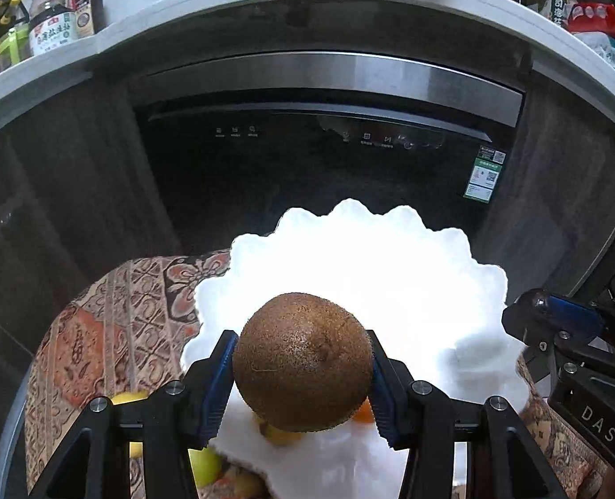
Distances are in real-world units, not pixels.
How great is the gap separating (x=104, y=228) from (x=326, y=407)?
515 millimetres

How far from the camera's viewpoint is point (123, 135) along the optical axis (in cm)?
39.6

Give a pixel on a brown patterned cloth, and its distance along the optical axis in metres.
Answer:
[124,320], 0.260 metres

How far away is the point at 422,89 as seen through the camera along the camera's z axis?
0.877 ft

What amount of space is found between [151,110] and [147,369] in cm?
39.8

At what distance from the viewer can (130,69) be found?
30.6 centimetres

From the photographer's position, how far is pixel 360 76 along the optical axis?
27.8cm

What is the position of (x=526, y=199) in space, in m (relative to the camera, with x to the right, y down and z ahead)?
(0.334, -0.082, 0.312)

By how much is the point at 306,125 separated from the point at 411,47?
6.93 inches

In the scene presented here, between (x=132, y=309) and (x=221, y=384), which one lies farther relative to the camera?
(x=132, y=309)

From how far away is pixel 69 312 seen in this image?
0.260 metres

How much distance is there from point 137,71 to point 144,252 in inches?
15.04

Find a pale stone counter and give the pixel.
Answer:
[35,80]

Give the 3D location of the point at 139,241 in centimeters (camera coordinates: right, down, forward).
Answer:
(-36.1, -2.2, 50.7)

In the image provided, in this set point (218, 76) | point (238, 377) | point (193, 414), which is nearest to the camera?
point (193, 414)

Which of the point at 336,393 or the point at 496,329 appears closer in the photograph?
the point at 336,393

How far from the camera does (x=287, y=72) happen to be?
0.292 metres

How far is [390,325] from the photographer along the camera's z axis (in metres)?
0.252

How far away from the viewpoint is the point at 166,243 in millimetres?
577
